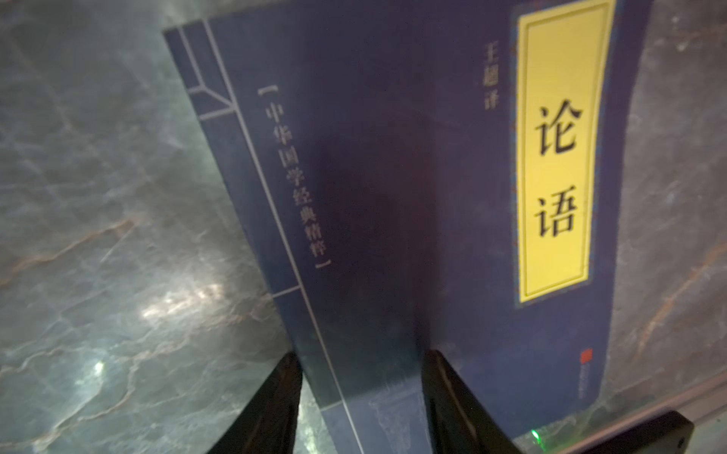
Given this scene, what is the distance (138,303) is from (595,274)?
0.17 meters

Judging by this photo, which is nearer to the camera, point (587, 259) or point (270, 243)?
point (270, 243)

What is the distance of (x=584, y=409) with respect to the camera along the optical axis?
13.9cm

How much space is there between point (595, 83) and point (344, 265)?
0.330ft

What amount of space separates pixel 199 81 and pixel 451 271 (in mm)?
94

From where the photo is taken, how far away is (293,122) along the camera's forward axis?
0.231ft

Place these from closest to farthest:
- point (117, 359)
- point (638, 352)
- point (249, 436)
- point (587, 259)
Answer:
point (249, 436)
point (117, 359)
point (587, 259)
point (638, 352)

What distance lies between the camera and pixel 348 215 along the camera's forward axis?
3.17 inches

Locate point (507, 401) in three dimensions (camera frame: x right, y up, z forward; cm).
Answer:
(7.1, -7.9, 12.2)

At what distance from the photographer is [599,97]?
86 mm

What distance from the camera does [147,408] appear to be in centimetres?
8.7

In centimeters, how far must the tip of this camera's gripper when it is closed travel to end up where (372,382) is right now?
1.2

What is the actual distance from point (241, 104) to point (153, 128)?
2.3 cm

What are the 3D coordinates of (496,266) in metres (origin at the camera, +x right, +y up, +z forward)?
(0.053, -0.015, 0.097)

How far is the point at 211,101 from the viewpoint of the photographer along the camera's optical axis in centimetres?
6.6

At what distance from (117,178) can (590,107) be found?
0.15 meters

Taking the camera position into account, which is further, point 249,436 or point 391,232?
point 391,232

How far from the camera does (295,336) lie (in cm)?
8.9

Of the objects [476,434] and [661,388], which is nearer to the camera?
[476,434]

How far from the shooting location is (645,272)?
4.64 inches

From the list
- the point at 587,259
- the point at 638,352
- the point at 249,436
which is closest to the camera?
the point at 249,436

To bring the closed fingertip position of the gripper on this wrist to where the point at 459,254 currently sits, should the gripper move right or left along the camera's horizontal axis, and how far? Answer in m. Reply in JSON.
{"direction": "right", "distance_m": 0.036}

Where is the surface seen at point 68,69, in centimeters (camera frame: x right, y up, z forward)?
(-6.8, 3.4, 5.9)

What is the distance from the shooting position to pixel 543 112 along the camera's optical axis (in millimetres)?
83

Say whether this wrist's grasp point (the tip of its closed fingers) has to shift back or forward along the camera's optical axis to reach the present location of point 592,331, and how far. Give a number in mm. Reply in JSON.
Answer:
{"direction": "forward", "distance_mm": 26}

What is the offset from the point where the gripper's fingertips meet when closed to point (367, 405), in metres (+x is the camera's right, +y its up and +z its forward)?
(0.003, -0.019, 0.009)

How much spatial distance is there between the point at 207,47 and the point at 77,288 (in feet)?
0.24
